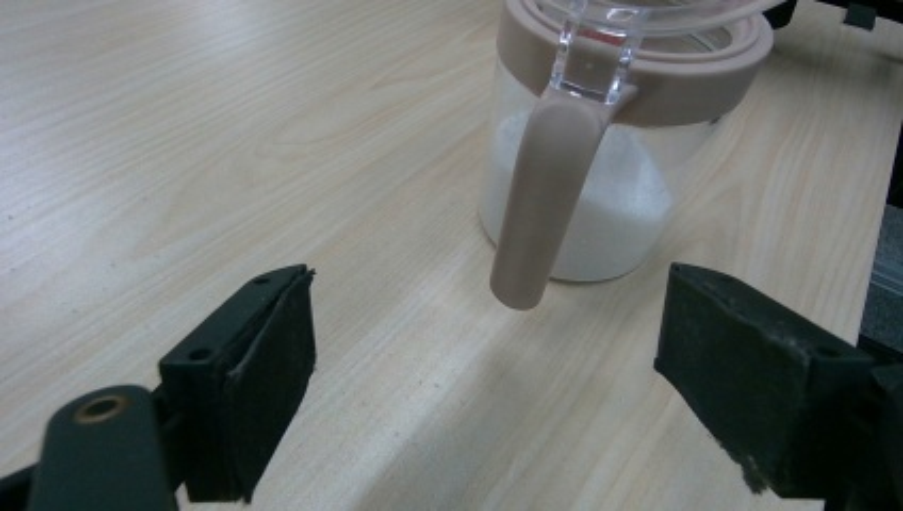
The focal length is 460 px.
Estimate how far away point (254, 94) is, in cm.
26.2
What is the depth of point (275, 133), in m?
0.240
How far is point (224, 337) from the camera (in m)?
0.069
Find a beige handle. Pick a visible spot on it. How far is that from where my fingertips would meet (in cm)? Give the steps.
Where the fingertips would meet: at (491, 286), depth ≈ 11.4 cm
Beige handle: at (569, 122), depth ≈ 10.9 cm
Ahead = object depth - fingertip depth = 10.9 - 11.4 = -0.5 cm
Right of the fingertips ≈ 1.8 cm
Down from the fingertips ≈ -3.9 cm
Straight-line distance = √(ahead² + right² + down²) = √((-0.5)² + 1.8² + (-3.9)²) = 4.3 cm
